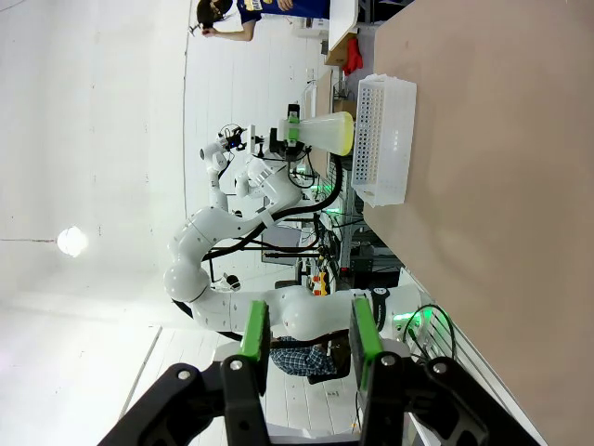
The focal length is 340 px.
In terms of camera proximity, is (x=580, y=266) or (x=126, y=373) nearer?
(x=580, y=266)

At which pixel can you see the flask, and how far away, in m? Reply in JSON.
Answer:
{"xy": [325, 133], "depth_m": 0.756}

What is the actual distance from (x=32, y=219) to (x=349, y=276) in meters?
5.155

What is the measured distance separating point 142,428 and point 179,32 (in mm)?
5015

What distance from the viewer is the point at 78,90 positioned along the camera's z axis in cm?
387.4

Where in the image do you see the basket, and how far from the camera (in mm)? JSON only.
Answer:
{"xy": [385, 139], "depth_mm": 672}

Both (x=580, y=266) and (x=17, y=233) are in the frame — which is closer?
(x=580, y=266)

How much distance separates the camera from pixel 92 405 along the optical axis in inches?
100.40

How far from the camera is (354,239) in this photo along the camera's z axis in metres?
2.077

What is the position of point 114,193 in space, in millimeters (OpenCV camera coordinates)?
(-2755, -524, 4483)

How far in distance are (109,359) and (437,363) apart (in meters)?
4.053

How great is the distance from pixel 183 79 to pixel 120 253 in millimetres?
2818

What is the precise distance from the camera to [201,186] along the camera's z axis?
4.726m

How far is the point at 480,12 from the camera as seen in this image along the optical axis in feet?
1.251

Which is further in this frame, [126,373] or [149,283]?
[149,283]

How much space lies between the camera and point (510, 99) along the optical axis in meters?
0.357

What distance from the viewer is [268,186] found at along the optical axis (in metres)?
0.920

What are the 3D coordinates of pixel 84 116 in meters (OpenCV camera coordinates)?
(-3.137, -1.644, 4.029)

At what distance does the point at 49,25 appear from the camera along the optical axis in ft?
11.137
